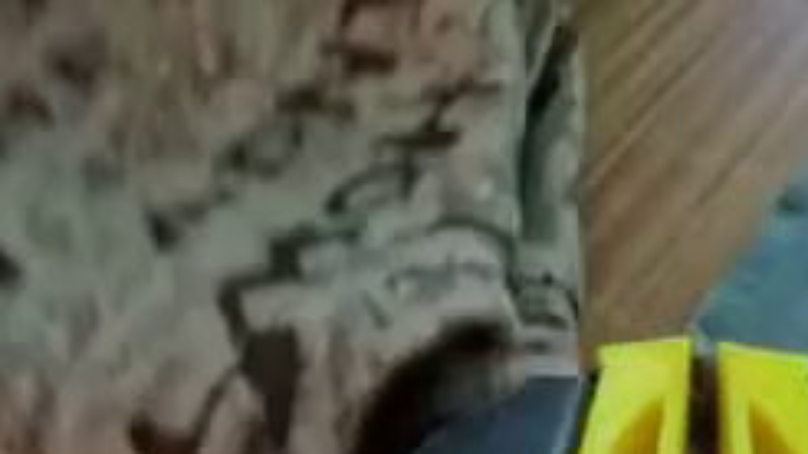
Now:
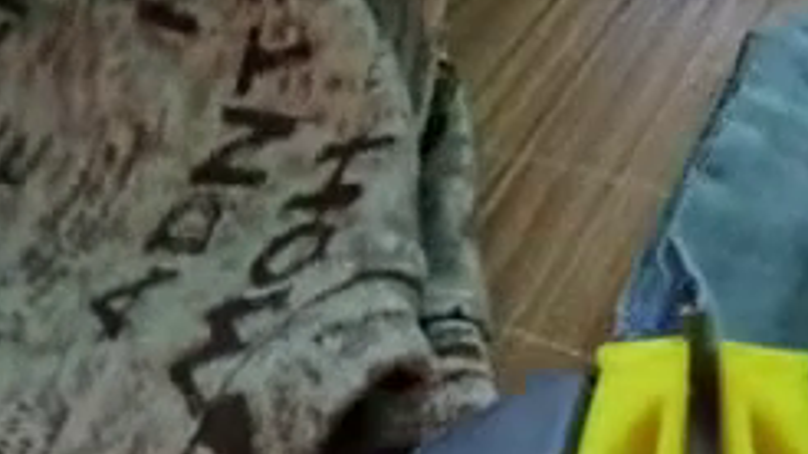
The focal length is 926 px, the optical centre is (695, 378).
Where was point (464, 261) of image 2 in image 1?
[562, 226]
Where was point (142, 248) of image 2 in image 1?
[211, 167]
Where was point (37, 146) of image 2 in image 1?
[119, 53]
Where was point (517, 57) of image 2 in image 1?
[640, 31]
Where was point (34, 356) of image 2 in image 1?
[74, 264]
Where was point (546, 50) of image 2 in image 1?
[670, 27]
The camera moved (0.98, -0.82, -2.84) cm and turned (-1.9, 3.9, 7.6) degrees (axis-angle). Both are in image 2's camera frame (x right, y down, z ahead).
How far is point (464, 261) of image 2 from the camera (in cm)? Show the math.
In image 1: (562, 226)
Lens distortion: small
Corrected for the turn = (562, 226) rotated by (1.9, -3.9, -7.6) degrees = (475, 216)
Shift in y = 216 - 261 = -45 px
Pixels from centre = 216 - 378 = -162 px
Depth = (focal length * move down - pixels from centre * move ahead) / shift = (926 * (-0.82) - (-162) * (-2.84)) / (-45) = (-759.32 - 460.08) / (-45) = -1219.4 / (-45) = 27.1 cm
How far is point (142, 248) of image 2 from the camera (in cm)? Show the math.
In image 1: (211, 167)
Lens distortion: too large to triangulate
Depth by eye: about 27.1 cm
